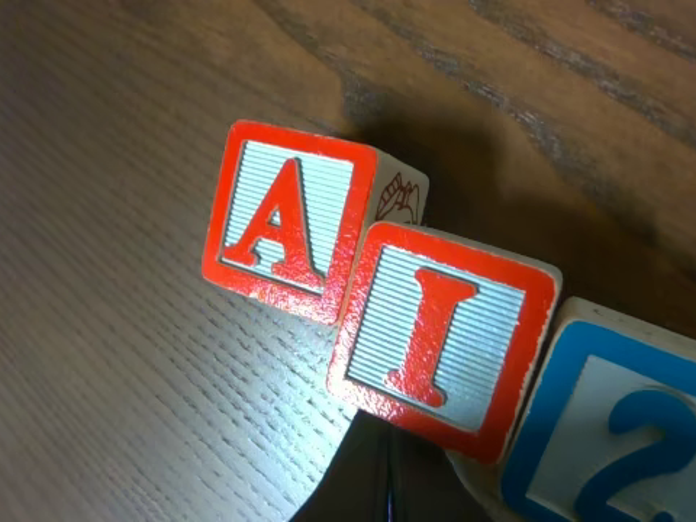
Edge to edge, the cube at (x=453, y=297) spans 29 mm.
